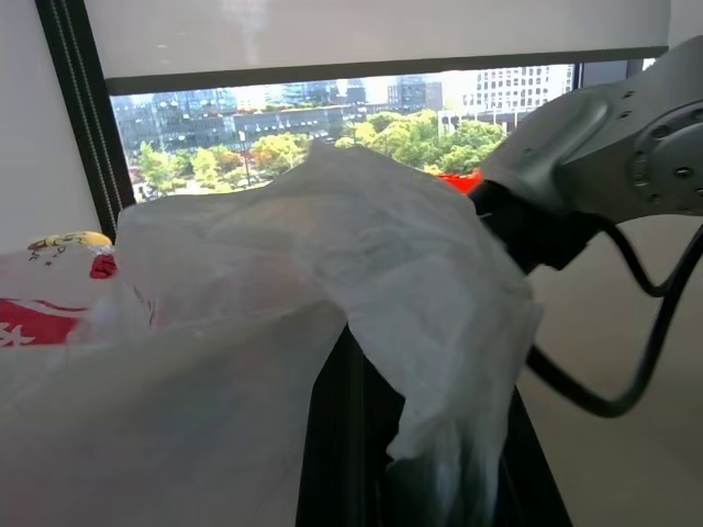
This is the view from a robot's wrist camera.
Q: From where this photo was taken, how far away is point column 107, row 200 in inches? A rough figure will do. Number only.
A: 26
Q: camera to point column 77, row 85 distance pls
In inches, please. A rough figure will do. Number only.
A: 25
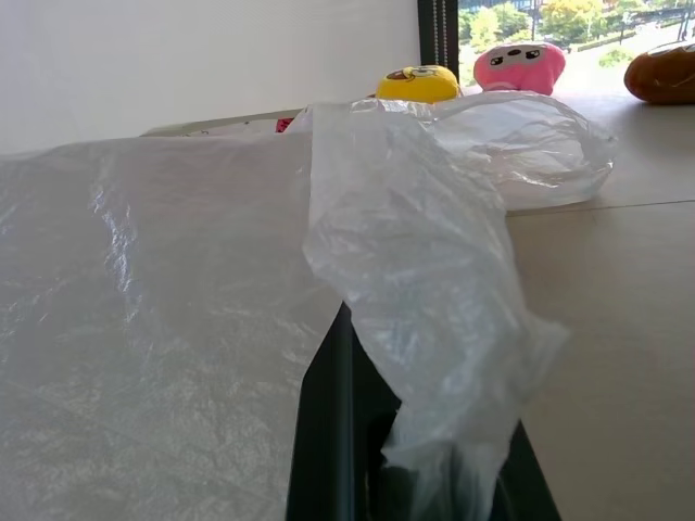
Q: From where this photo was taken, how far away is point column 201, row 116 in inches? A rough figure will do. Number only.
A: 25
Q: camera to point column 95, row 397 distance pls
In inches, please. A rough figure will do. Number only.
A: 4
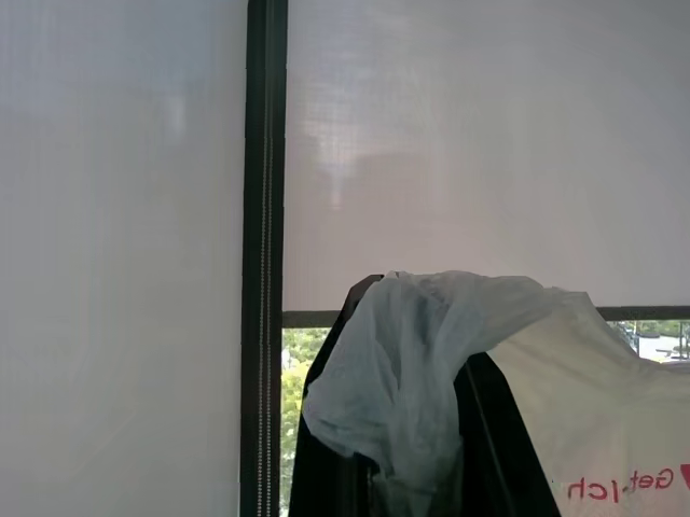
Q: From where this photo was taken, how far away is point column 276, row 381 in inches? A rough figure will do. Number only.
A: 25
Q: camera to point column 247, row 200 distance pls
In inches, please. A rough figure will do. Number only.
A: 24
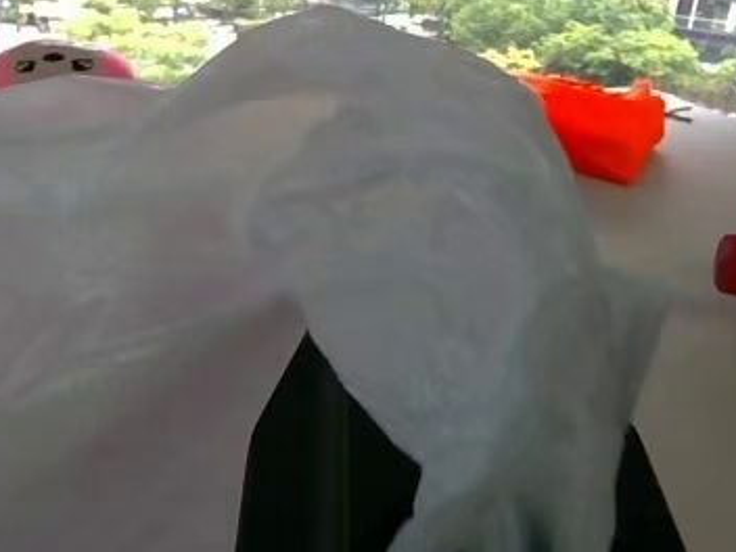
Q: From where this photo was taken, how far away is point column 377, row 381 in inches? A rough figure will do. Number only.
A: 3
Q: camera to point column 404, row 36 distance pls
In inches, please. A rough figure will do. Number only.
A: 4
